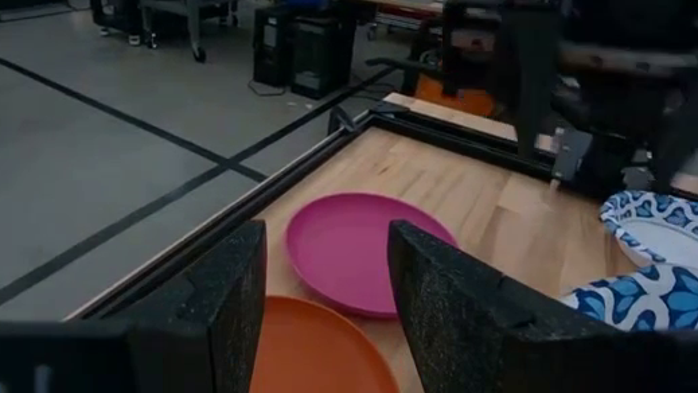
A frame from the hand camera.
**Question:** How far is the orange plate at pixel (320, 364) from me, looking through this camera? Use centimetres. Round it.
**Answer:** 37 cm

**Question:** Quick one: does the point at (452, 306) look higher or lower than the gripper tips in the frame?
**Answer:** lower

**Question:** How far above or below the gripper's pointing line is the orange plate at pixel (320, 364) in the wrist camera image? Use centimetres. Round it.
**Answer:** 23 cm down

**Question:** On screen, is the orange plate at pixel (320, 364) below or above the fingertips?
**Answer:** below

